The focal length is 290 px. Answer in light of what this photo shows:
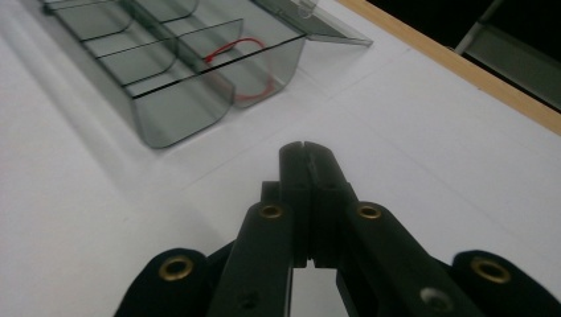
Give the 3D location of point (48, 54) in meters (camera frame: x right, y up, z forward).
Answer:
(-0.158, 0.071, 0.195)

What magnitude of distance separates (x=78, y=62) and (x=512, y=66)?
5.322 ft

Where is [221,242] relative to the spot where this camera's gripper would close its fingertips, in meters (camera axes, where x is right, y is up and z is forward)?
(-0.037, -0.035, 0.028)

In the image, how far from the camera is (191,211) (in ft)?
0.482

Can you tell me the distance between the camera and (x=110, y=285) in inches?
4.72

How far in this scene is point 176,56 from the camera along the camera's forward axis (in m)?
0.203

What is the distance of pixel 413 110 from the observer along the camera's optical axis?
24.1cm

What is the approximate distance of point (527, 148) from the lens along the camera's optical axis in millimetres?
241

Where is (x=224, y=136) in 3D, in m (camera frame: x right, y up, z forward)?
(-0.035, 0.014, 0.181)

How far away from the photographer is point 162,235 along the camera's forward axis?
137mm

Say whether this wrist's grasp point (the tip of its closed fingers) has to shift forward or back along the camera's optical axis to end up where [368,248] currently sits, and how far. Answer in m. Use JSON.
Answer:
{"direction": "back", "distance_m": 0.052}

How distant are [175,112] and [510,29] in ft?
5.141

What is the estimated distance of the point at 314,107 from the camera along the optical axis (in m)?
0.216

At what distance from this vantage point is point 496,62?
129.6 centimetres

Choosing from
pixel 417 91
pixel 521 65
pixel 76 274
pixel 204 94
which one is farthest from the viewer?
pixel 521 65

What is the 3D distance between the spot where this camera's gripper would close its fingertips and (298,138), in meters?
0.084

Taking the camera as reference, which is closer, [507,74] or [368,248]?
[368,248]

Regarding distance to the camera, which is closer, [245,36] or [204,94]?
[204,94]

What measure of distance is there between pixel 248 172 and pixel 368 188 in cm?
7.6

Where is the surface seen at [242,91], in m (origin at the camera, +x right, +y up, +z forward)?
(-0.023, 0.042, 0.182)

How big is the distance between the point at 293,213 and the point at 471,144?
218mm

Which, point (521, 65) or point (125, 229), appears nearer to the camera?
point (125, 229)

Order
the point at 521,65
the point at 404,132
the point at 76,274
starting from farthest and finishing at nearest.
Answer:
the point at 521,65, the point at 404,132, the point at 76,274

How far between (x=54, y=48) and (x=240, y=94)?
0.139 metres

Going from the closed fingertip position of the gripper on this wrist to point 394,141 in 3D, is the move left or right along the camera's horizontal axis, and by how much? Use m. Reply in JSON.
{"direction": "right", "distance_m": 0.076}

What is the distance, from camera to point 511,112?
0.269 metres

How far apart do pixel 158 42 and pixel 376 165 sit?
0.168 meters
